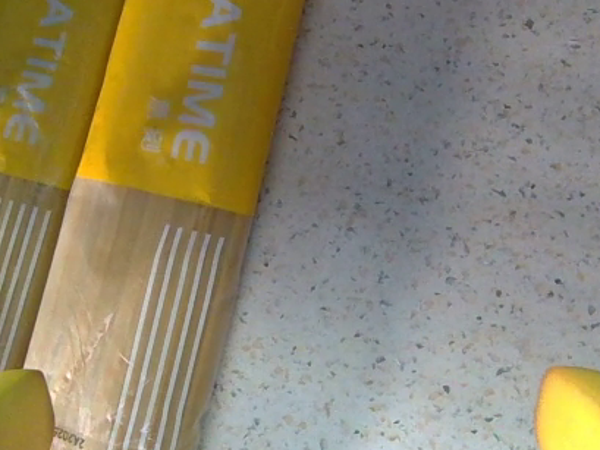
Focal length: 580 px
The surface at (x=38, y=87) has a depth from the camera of 24.9 cm.
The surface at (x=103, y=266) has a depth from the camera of 23.0 cm.
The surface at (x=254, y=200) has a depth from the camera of 23.3 cm.
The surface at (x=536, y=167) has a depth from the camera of 21.8 cm.
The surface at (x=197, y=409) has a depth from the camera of 22.8 cm.
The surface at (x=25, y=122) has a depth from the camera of 24.8 cm.
